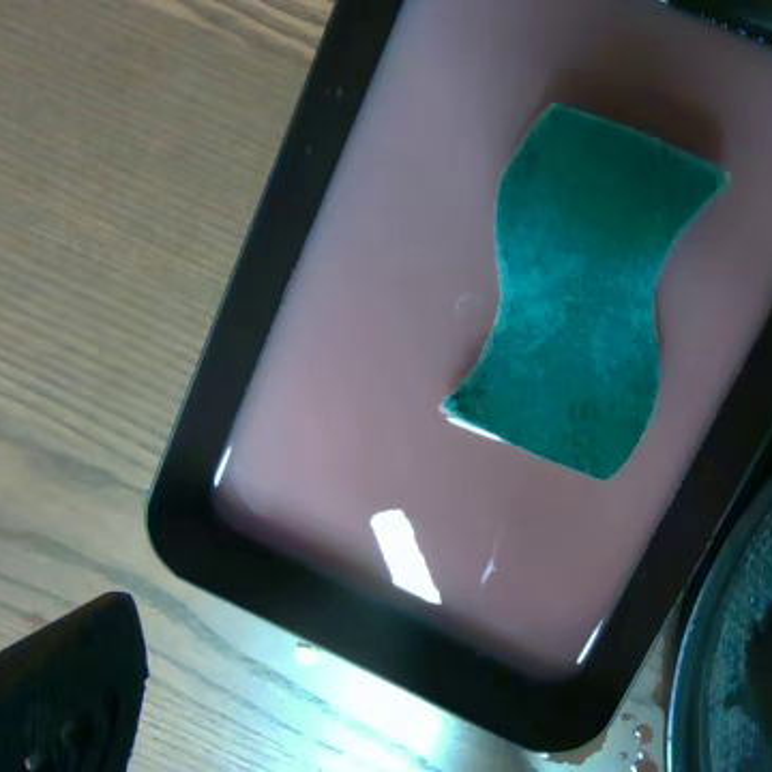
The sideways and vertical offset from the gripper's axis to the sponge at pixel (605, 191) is 5.3 centimeters to the right and 2.8 centimeters up.
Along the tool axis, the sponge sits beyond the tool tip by 16.6 centimeters.
